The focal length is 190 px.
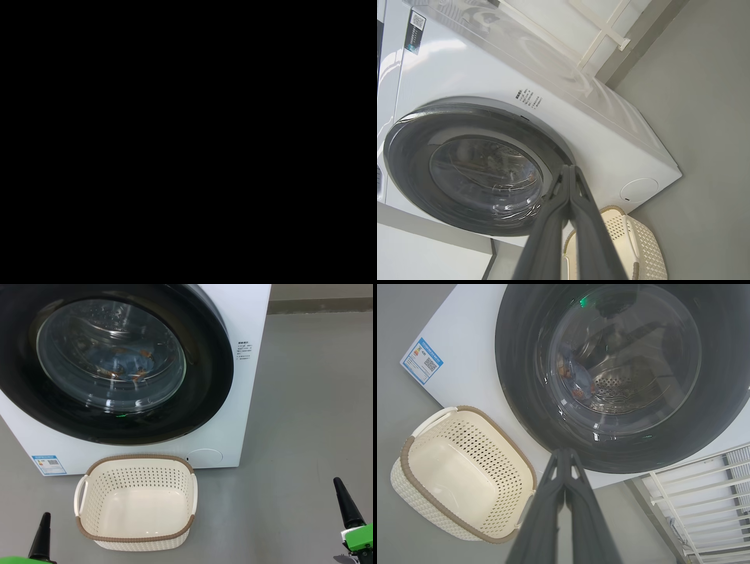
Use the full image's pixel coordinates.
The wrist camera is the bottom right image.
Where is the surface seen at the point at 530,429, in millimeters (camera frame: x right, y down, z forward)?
(-74, 11, 430)

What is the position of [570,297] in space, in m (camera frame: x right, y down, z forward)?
(0.012, -0.216, 0.316)

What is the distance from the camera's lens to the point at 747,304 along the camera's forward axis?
0.244 metres

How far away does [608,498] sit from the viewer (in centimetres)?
111.3

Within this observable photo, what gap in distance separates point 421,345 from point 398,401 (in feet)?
0.467

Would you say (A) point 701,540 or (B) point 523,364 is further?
(A) point 701,540

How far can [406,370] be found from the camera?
1.557 feet

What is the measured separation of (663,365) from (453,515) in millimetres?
460

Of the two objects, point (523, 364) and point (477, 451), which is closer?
point (523, 364)

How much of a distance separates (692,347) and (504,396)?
1.218ft

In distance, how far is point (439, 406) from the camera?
525 millimetres

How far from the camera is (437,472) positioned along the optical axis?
1.529 feet

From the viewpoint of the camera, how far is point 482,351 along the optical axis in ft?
1.330

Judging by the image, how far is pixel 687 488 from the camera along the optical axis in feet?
4.600

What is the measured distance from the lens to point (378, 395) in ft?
1.364

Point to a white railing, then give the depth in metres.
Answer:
(709, 494), 1.382 metres

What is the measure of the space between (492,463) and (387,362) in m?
0.363

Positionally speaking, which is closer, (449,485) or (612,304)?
(612,304)
